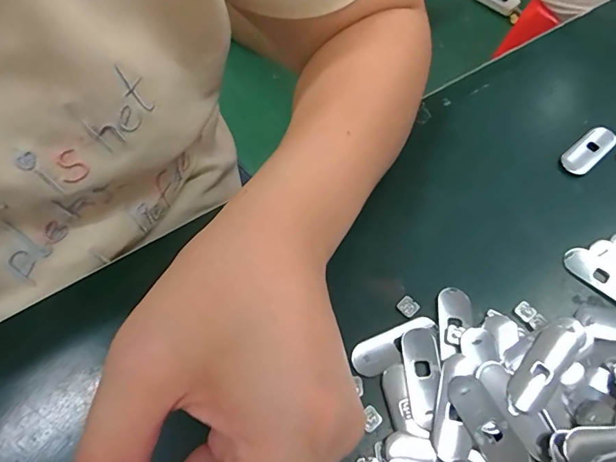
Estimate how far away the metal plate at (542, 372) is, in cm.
22.1
